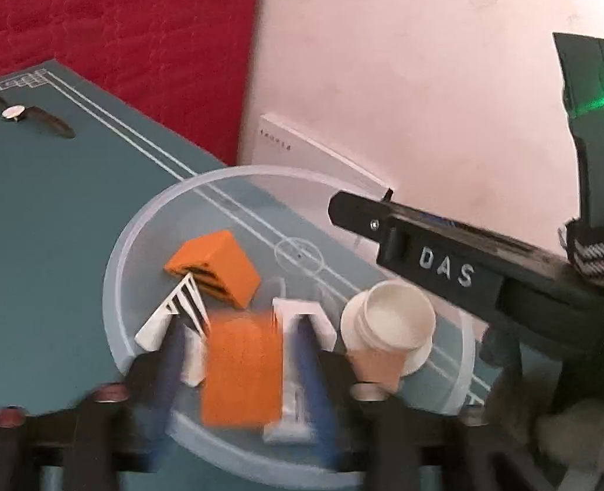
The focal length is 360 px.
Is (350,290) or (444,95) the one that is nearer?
(350,290)

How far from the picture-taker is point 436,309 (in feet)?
0.798

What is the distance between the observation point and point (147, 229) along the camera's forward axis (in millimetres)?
203

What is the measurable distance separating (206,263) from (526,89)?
0.632 meters

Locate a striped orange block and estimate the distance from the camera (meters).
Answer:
(224, 261), 0.210 meters

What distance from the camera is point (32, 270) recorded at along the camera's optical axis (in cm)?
18.9

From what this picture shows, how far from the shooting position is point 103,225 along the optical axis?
0.236 meters

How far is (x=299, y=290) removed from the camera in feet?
0.790

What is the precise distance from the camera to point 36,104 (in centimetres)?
32.8

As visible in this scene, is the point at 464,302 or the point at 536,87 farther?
the point at 536,87

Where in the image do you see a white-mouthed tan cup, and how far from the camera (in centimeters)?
(388, 328), 21.5 centimeters

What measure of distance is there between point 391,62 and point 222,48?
37.8cm

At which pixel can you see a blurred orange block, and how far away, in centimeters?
(241,372), 11.2 centimeters

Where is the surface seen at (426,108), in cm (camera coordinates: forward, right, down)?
(65.8, 25.7, -26.6)

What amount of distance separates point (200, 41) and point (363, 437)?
0.790 meters

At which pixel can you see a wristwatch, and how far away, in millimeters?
(51, 122), 289 millimeters

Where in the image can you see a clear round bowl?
(124, 263)

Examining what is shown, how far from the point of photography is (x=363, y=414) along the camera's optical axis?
7.6 centimetres

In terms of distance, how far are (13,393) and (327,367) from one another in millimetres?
167

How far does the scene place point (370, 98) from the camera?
72.1 centimetres

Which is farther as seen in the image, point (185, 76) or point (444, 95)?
point (185, 76)

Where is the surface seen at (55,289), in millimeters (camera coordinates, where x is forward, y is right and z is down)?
(186, -152, 30)
